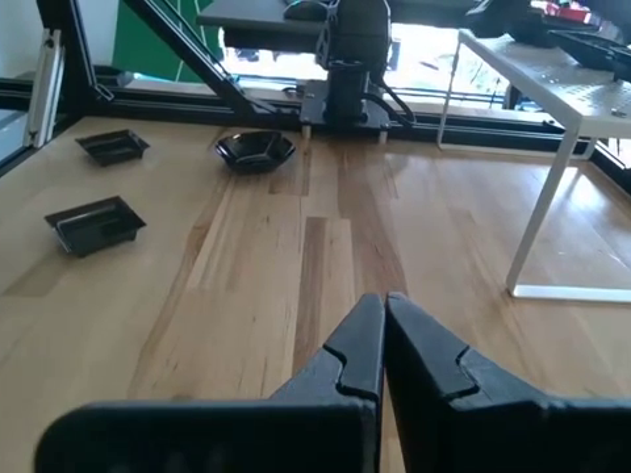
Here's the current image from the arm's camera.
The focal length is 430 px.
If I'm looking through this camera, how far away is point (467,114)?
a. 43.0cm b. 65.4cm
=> b
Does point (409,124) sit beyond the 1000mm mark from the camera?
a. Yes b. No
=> b
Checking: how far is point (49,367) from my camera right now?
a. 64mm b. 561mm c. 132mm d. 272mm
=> d
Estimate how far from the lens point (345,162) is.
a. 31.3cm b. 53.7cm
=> b
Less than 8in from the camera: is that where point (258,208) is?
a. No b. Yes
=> a
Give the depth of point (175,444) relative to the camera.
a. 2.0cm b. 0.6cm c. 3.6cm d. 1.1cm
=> c
